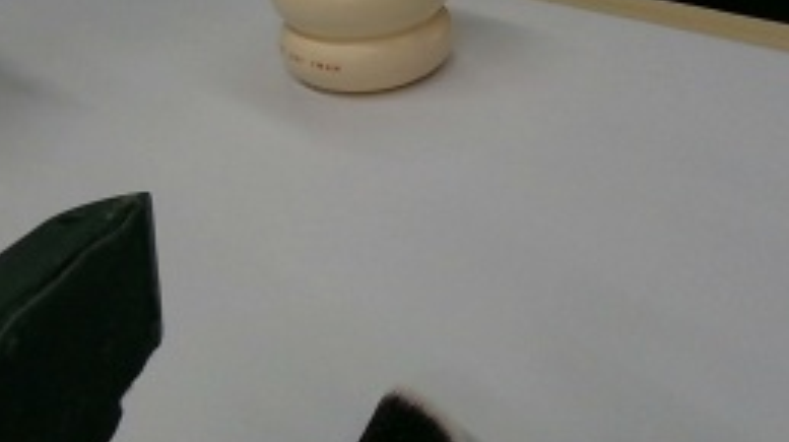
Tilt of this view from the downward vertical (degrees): 51
